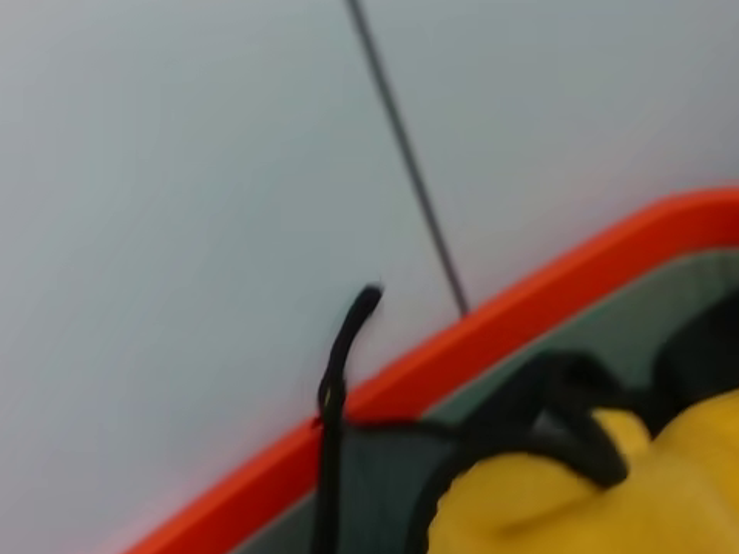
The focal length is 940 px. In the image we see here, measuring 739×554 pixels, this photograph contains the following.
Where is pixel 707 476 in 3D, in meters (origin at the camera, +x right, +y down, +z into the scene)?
(0.109, 0.064, 0.307)

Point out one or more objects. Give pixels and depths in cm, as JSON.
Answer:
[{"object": "towel", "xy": [627, 536], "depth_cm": 29.8}]

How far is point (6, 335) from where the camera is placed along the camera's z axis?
12.09 inches

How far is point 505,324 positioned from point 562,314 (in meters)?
0.027

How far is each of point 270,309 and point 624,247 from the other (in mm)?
149

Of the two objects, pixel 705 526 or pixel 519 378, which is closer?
pixel 705 526

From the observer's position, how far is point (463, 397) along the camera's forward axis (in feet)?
1.270

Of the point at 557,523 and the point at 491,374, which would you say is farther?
the point at 491,374

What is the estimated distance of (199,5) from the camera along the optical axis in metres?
0.293

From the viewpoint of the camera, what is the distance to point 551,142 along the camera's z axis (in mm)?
376

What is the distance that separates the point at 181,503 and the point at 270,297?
0.287ft

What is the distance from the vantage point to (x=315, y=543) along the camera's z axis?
1.207 ft

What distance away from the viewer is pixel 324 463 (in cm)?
35.9

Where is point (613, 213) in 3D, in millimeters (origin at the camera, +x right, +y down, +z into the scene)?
(105, -27, 405)

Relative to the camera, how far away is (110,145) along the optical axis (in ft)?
0.980

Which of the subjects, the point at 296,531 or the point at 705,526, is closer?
the point at 705,526

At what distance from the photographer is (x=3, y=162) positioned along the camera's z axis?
28.7 centimetres

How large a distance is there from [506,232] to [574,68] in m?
0.070
